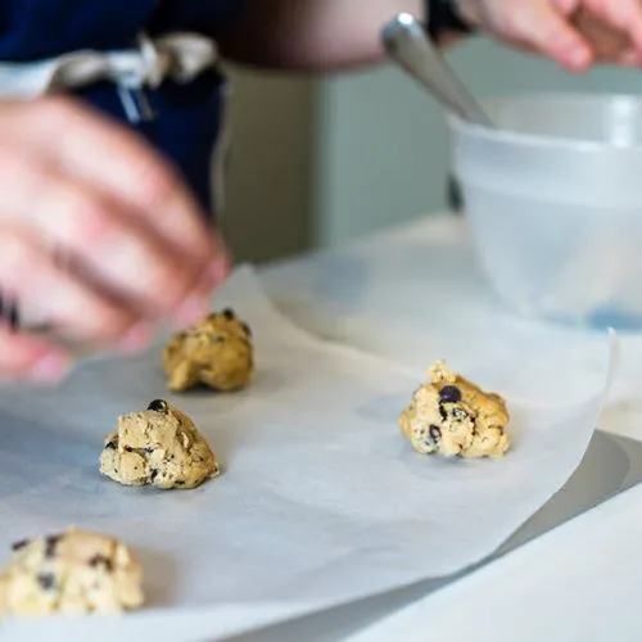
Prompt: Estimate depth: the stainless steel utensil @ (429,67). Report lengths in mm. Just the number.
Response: 965

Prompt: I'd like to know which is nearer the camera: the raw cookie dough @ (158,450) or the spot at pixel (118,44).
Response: raw cookie dough @ (158,450)

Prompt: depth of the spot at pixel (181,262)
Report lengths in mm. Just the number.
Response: 645

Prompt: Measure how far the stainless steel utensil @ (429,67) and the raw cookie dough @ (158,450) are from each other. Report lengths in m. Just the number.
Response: 0.329

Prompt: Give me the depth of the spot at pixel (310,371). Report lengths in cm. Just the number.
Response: 83.8

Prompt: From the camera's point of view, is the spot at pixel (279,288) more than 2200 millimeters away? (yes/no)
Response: no

